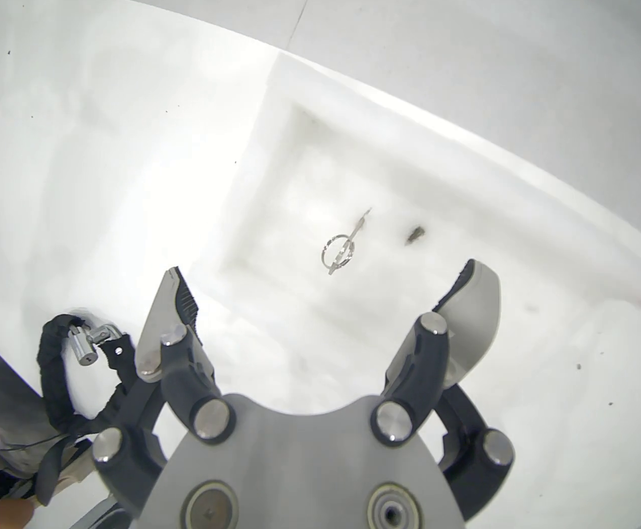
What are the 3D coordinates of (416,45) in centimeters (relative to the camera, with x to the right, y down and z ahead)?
(26.5, -59.9, 60.5)

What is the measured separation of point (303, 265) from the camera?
0.190 meters

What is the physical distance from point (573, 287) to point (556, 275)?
0.016m

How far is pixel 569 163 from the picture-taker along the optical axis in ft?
2.002

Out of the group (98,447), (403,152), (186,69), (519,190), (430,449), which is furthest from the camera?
(430,449)

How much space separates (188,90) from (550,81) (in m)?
0.899

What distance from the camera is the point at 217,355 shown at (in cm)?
24.8

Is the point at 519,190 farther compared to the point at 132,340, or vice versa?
the point at 132,340

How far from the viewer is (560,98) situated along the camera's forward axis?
0.579 meters

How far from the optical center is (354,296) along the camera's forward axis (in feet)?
0.616

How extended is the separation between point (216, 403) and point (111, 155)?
274 mm

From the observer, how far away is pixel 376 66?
63.3cm

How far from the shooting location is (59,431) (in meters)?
0.317

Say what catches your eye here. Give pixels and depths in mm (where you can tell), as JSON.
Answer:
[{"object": "shallow white tray", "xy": [261, 149], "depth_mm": 182}, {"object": "silver padlock", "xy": [84, 347], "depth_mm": 242}, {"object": "split ring", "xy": [342, 244]}]

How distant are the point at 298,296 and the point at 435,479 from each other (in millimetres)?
155

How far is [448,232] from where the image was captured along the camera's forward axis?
161 millimetres

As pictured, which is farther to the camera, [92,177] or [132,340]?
[132,340]

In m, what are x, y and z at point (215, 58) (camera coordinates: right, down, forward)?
(-0.083, -0.161, 0.172)
